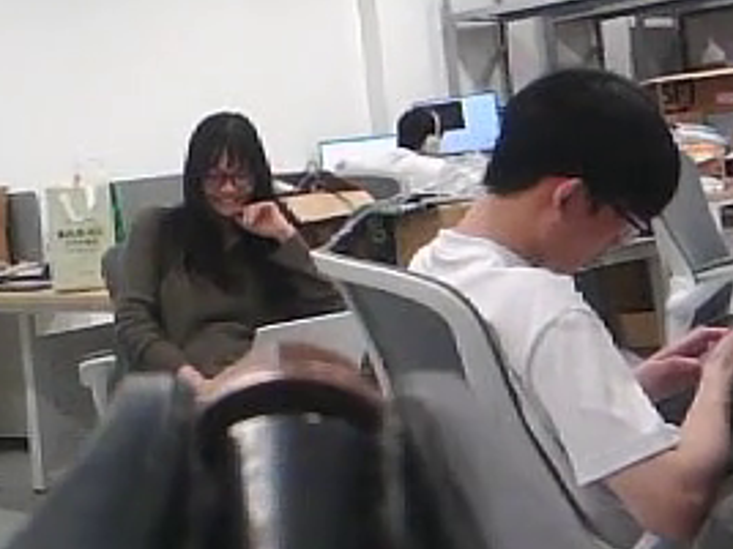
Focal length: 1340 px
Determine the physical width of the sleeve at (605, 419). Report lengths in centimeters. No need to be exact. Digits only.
12
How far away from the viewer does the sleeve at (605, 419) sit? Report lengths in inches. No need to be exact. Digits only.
65
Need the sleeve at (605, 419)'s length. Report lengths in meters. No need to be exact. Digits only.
0.20
